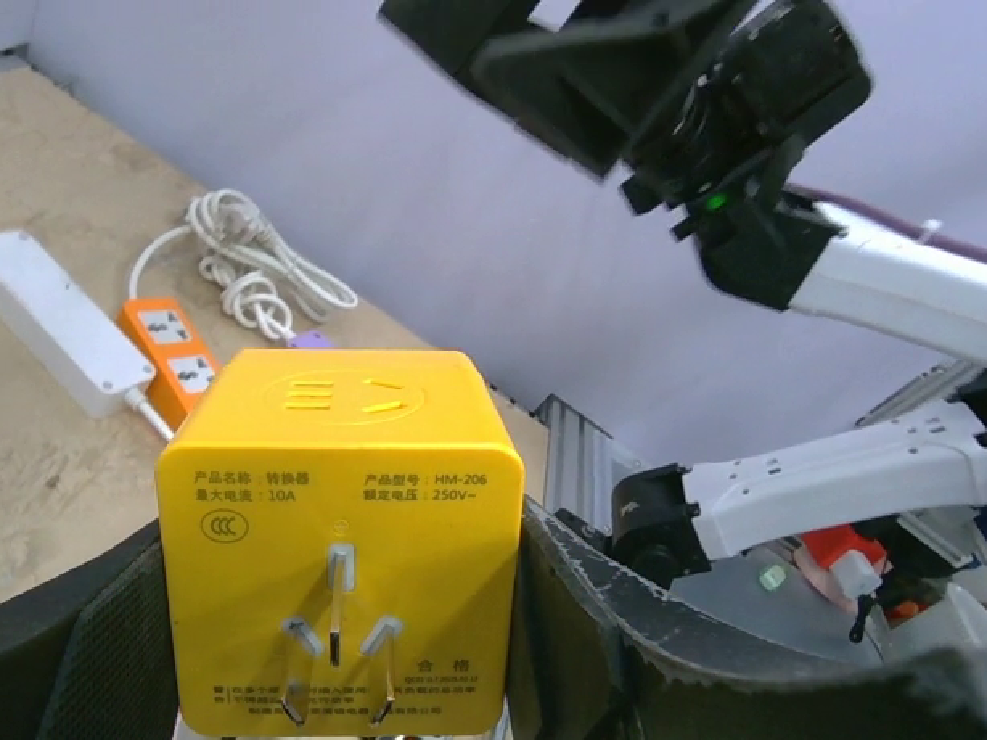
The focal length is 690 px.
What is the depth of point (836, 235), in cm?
38.7
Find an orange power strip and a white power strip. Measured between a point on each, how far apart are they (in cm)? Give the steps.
Orange power strip: pixel (156, 325), depth ≈ 53.2 cm
White power strip: pixel (23, 285), depth ≈ 48.5 cm
Offset in the image plane ≈ 8.3 cm
Depth offset = 53.2 − 48.5 = 4.7 cm
Straight-line distance = √(offset in the image plane² + depth offset²) = √(8.3² + 4.7²) = 9.5 cm
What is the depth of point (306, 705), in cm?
12.4
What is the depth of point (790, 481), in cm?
49.6
